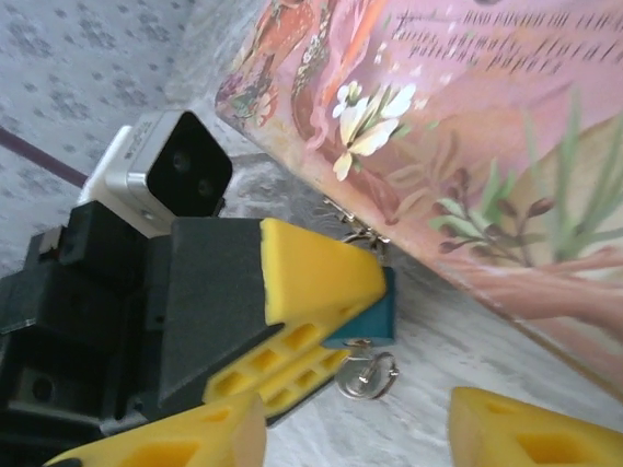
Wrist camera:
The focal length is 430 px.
Question: Does a forward translation of 1 cm leave the gripper's fingertips short of the point level with the pink box near (526, 151)? Return a boolean.
Answer: True

Question: Is the pink box near (526, 151) left of the claw? Return a boolean.
Answer: False

Question: Is the padlock near (369, 316) within reach for the gripper fingertips if they can only go 8 cm in a straight line? Return a boolean.
Answer: True

Question: Within the camera frame, is the padlock near (369, 316) situated up or down from the pink box near (526, 151)?
Answer: Down.

